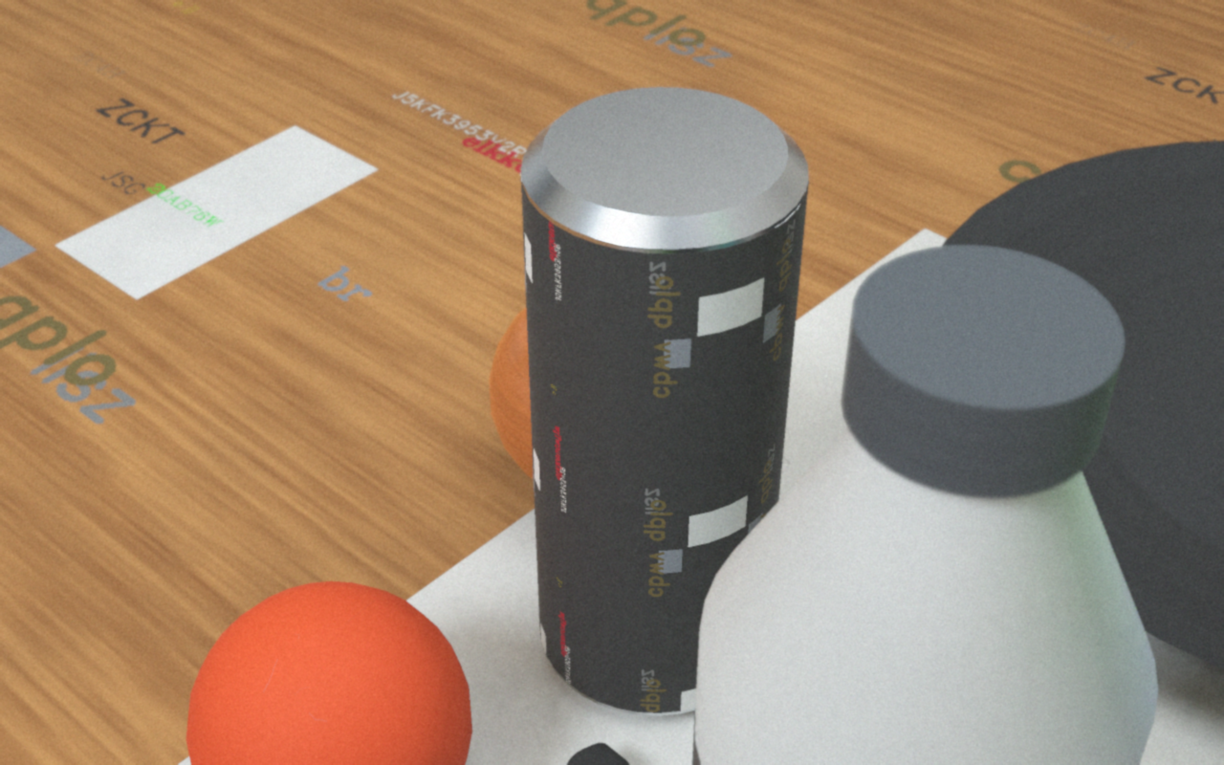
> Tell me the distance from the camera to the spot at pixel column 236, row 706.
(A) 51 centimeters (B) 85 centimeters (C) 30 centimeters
(C)
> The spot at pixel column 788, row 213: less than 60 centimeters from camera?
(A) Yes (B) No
(A)
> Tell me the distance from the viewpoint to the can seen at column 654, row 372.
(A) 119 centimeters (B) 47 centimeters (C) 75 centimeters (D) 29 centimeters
(D)
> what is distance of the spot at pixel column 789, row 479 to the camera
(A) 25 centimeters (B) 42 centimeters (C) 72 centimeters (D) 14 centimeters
(B)
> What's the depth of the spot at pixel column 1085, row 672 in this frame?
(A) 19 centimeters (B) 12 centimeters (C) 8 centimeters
(A)
